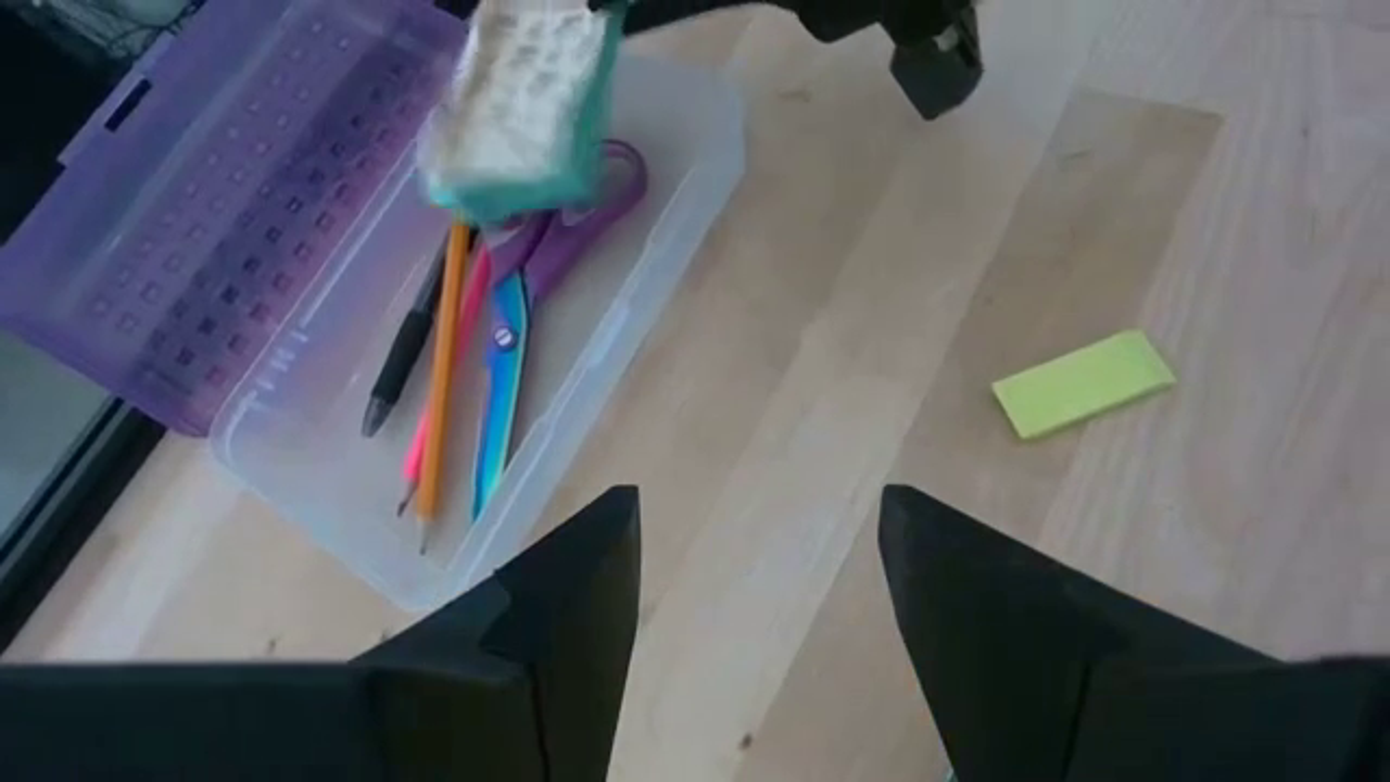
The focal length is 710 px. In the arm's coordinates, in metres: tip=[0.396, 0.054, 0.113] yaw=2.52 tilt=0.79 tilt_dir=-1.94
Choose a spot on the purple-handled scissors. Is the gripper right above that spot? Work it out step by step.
Purple-handled scissors: pixel (537, 246)
Where the gripper would land: (831, 611)
Error right in the image ≈ -0.104 m
Error up in the image ≈ 0.142 m
Image right, in the arm's axes = (cos(yaw), sin(yaw)) = (cos(2.52), sin(2.52)) = (-0.813, 0.582)
Image up, in the arm's axes = (-sin(yaw), cos(yaw)) = (-0.582, -0.813)
Move = error right · image right + error up · image up = -0.104 · (-0.813, 0.582) + 0.142 · (-0.582, -0.813) = (0.002, -0.176) m
New position = tip + move = (0.396, 0.054) + (0.002, -0.176) = (0.398, -0.122) m
Distance to move = √(0.002² + (-0.176)²) = 0.176 m
Lined up (within 0.02 m)? 0.176 ≥ 0.02, so no
